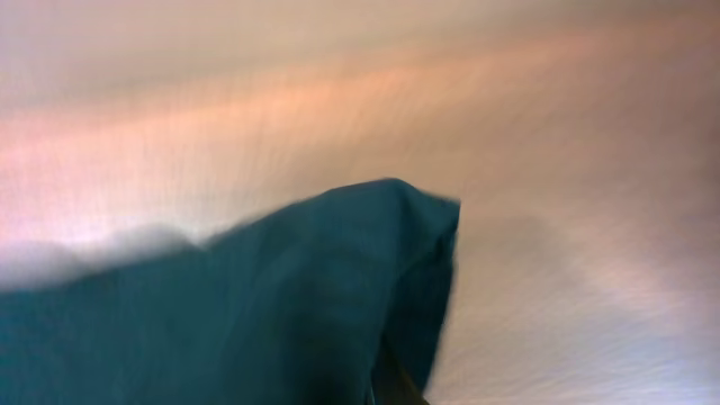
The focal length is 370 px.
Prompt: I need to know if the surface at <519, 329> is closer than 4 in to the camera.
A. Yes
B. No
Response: B

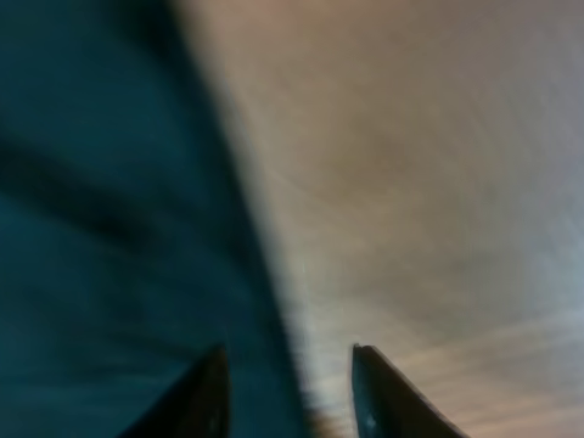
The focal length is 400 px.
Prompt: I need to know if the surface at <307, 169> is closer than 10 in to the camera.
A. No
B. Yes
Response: B

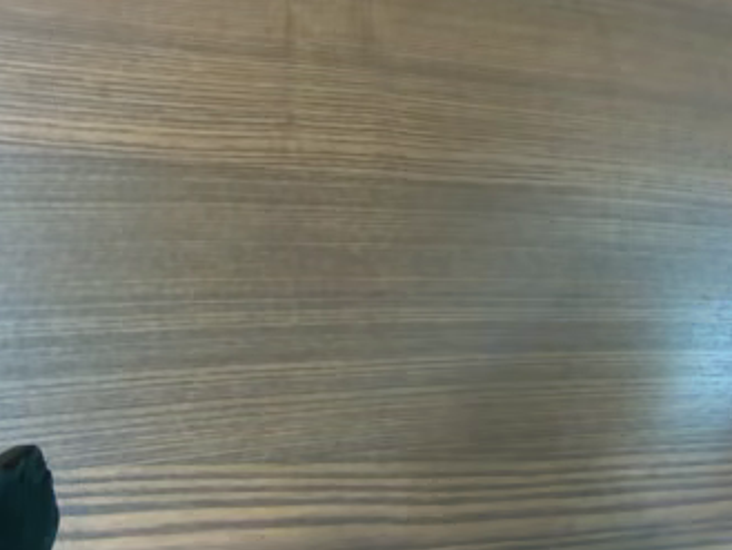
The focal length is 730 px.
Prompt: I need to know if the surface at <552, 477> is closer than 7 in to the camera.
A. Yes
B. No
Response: B

